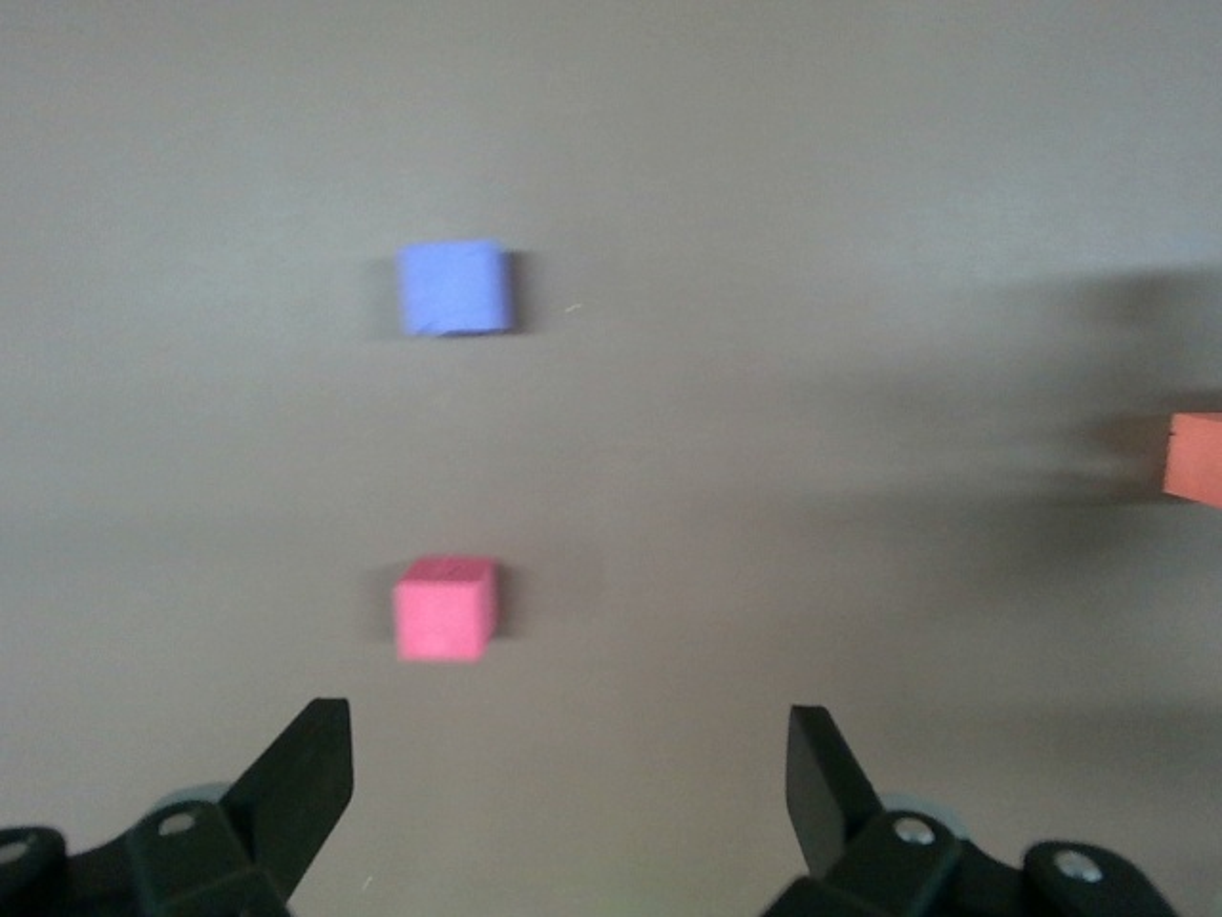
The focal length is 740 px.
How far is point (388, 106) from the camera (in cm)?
52.6
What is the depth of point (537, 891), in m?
0.650
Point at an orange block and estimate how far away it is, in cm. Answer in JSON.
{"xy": [1194, 453], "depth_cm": 55.2}
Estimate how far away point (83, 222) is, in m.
0.542
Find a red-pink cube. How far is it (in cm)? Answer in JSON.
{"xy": [443, 593], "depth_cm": 53.8}
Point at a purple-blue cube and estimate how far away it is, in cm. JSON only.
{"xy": [451, 281], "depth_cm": 49.4}
